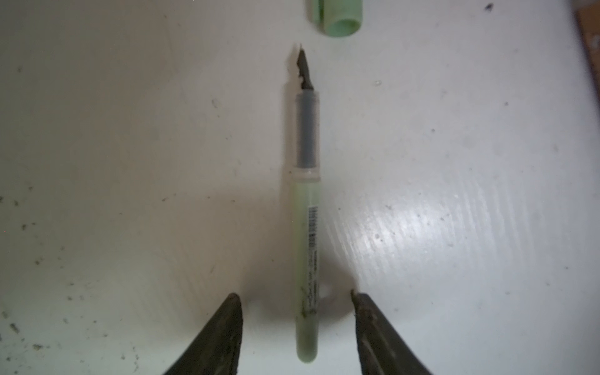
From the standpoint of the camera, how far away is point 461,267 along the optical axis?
9.4cm

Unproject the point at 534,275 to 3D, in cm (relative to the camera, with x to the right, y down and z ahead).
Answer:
(10.7, 3.8, 9.5)

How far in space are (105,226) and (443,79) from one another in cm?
15.3

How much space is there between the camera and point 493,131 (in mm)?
83

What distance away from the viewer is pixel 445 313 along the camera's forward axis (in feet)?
0.33

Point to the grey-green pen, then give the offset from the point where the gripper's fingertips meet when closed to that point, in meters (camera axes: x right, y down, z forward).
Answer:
[306, 227], offset (0.004, -0.035, -0.009)

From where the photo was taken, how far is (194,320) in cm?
10.3

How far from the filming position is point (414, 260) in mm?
94

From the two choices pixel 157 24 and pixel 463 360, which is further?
pixel 463 360

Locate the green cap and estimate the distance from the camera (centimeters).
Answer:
(337, 19), 7.0 centimeters

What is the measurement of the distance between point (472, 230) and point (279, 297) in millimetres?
91

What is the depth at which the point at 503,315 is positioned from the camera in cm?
9.9

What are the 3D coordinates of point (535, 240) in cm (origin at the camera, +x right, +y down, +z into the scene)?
(10.3, 2.2, 9.1)

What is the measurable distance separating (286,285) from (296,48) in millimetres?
95

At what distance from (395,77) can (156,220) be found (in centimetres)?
11.4

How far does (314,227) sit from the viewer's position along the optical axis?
85 mm

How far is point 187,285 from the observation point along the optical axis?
0.10 meters

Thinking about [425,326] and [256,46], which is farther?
[425,326]
